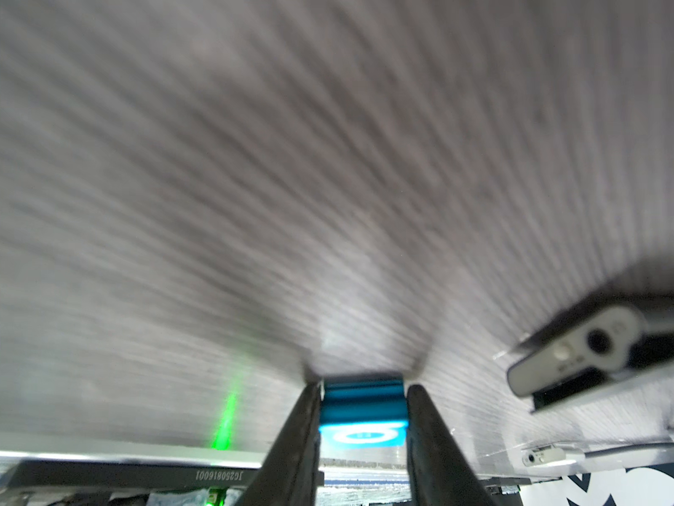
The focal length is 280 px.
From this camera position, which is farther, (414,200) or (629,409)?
(629,409)

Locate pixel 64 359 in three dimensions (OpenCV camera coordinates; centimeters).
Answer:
(-6.2, 2.2, 7.0)

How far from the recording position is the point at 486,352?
0.077 m

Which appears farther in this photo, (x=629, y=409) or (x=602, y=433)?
(x=602, y=433)

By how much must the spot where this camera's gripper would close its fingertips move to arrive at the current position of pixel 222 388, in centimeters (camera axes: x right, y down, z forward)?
(-4.2, -0.9, -0.7)

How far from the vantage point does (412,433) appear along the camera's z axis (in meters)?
0.073

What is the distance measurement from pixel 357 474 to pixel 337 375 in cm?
26.1

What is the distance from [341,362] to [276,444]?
2.4 centimetres

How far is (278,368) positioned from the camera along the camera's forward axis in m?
0.080

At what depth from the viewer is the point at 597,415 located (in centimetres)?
15.2

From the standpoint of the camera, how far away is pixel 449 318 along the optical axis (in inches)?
2.45

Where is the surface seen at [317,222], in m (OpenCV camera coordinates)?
(-0.003, -0.004, 0.041)

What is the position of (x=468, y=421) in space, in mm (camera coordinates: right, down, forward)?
(67, 80, 142)

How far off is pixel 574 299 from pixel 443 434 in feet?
0.134

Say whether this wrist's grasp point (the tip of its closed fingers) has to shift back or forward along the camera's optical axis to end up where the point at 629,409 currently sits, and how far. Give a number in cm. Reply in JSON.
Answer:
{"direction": "forward", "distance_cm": 4.8}

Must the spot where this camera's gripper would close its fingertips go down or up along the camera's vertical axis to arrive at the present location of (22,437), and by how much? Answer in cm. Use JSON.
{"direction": "down", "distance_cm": 1.9}

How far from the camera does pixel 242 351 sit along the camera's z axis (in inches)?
2.81

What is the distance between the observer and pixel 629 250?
46 mm

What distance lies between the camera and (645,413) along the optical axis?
15.4 cm

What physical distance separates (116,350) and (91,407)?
0.048 m

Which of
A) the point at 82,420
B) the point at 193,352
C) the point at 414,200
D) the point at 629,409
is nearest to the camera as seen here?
the point at 414,200

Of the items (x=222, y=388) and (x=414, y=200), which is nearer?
(x=414, y=200)

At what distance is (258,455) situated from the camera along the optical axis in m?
0.208

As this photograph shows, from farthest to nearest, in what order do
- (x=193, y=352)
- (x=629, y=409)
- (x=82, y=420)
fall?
(x=629, y=409)
(x=82, y=420)
(x=193, y=352)

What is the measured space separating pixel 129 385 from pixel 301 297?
0.214 feet

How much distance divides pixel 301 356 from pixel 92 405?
7.5 cm

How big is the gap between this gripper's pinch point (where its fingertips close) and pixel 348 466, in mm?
203
